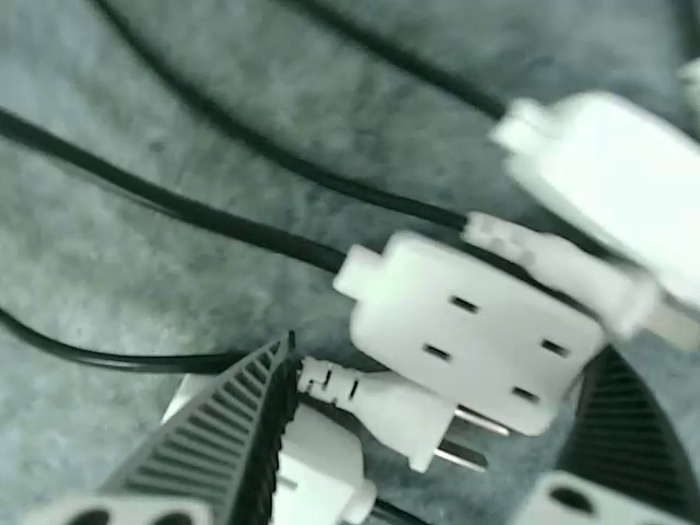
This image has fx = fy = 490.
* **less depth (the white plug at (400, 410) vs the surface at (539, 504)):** The surface at (539, 504).
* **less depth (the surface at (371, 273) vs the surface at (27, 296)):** The surface at (371, 273).
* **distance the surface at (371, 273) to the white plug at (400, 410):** 3.6 centimetres.
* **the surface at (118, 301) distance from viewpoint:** 12.4 centimetres.
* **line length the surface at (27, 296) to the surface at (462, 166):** 11.1 centimetres.
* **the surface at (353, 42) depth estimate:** 10.7 centimetres.
